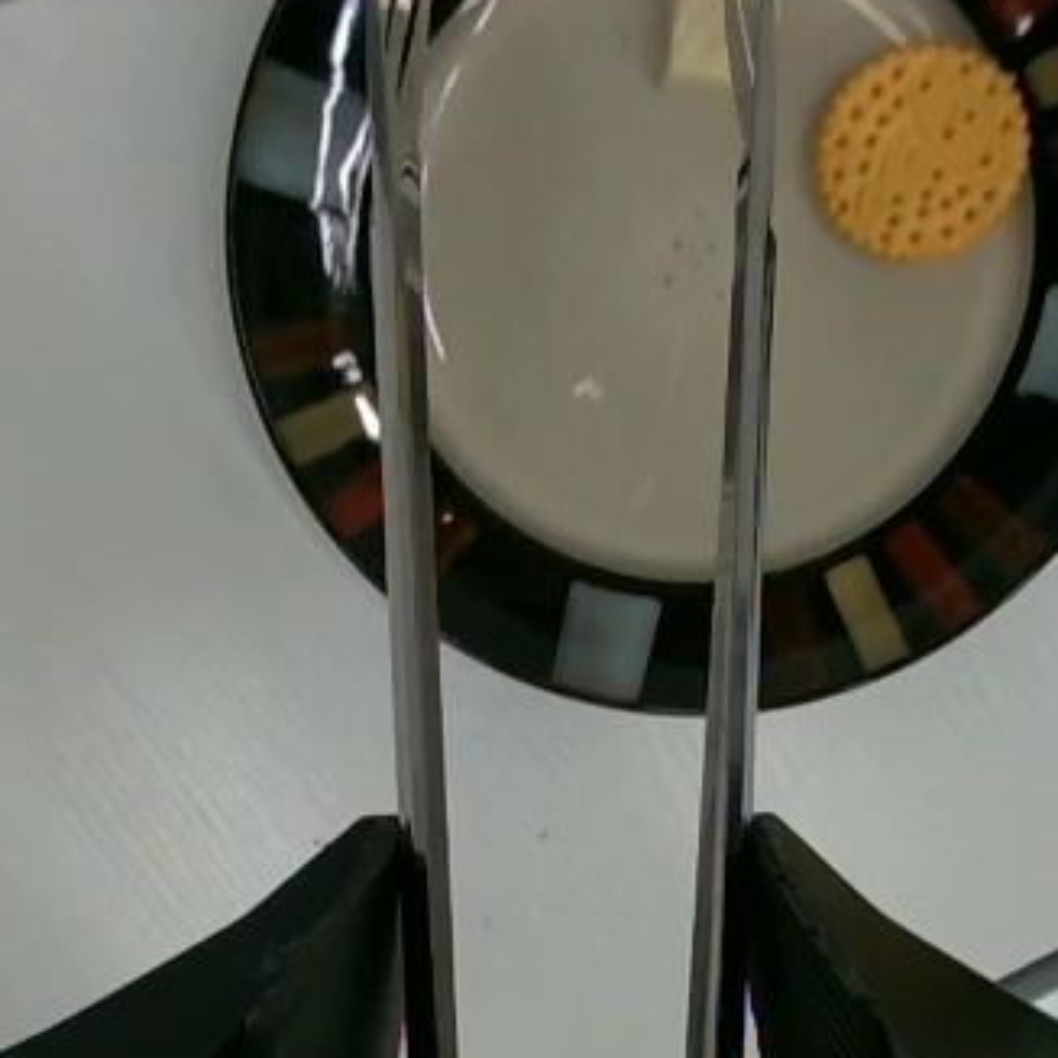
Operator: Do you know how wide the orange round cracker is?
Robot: The breadth of the orange round cracker is about 4.7 centimetres.
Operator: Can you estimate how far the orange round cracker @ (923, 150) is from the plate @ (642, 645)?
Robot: Measured point to point, the plate and the orange round cracker are 13.3 centimetres apart.
